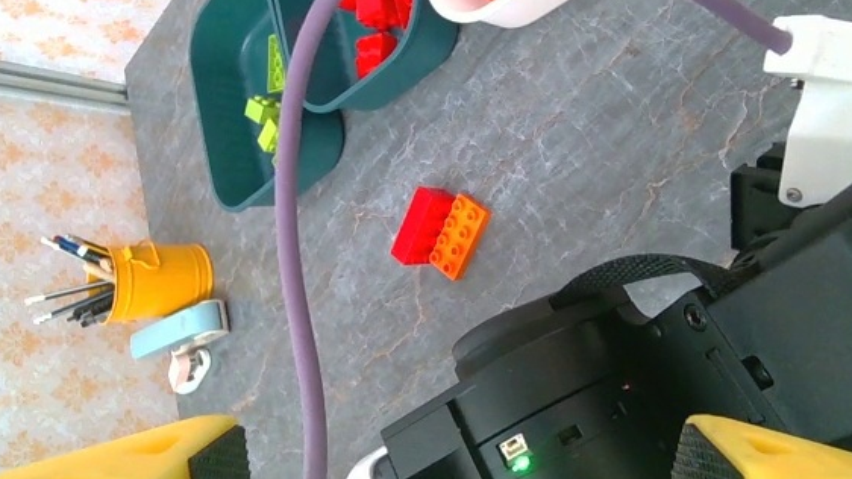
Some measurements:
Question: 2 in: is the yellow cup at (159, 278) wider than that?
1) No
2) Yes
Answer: 2)

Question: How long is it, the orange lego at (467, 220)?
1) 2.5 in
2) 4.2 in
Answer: 1)

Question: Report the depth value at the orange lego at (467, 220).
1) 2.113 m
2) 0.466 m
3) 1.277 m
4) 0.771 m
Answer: 2)

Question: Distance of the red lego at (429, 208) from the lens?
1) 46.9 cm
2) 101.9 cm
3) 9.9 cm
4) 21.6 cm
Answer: 1)

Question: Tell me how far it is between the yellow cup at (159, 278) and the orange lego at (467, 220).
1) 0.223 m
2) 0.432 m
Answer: 2)

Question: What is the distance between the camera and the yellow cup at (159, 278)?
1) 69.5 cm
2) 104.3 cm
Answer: 1)

